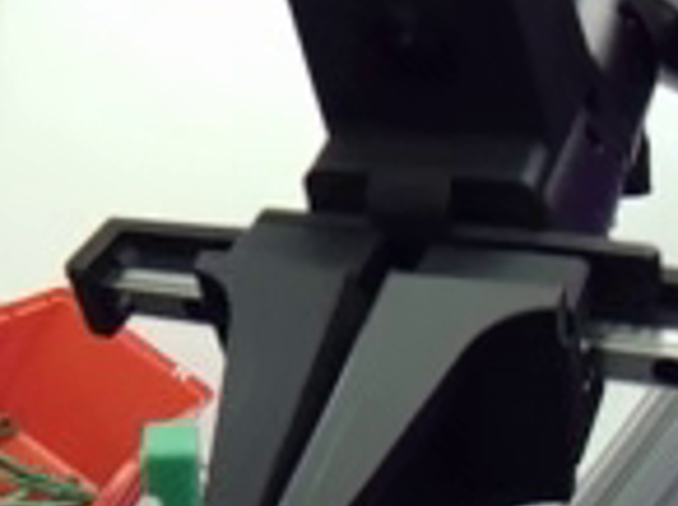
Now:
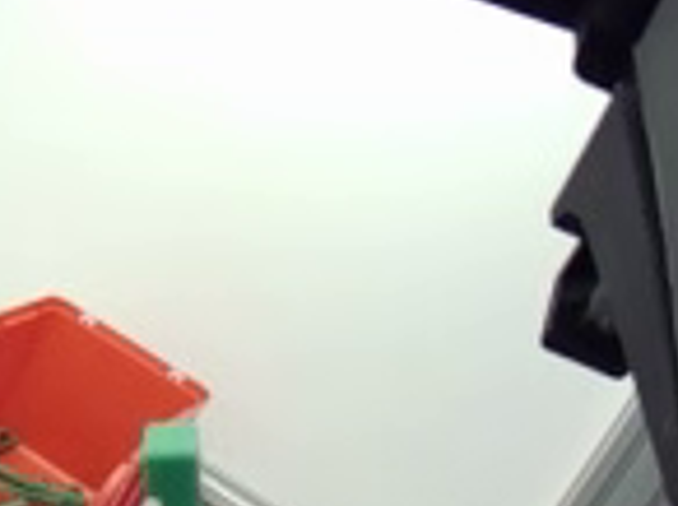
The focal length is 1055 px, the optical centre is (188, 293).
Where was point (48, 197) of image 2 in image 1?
[61, 185]
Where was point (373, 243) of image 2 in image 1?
hidden
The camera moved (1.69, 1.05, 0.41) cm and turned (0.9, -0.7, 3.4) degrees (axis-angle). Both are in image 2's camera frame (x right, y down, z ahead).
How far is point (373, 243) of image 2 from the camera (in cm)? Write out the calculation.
Same point in image 1: hidden, so can't triangulate
Depth ≈ 83.1 cm
